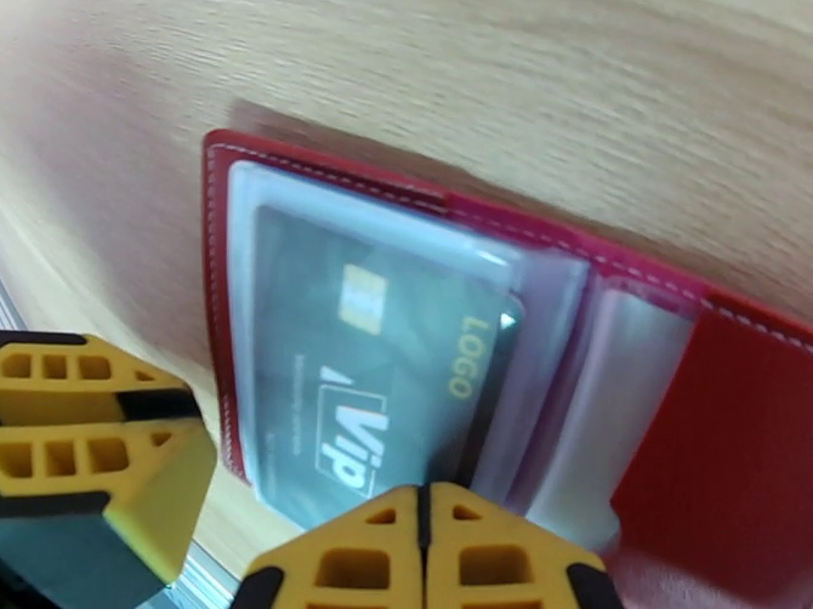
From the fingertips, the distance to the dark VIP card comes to 3.3 centimetres.
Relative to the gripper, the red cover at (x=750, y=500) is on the right.
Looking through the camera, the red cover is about 6.4 centimetres away.
